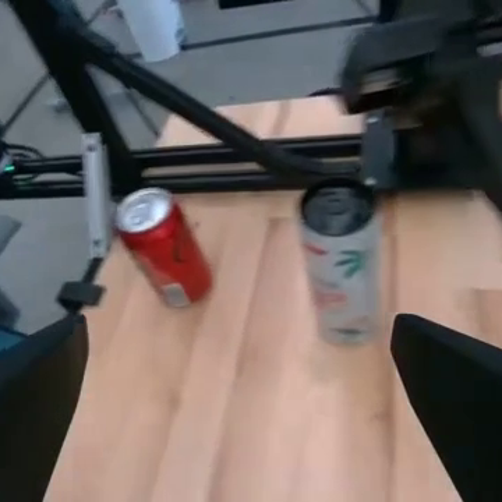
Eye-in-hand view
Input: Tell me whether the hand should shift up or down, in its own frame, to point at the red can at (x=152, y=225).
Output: down
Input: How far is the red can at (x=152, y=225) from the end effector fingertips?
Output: 303 mm
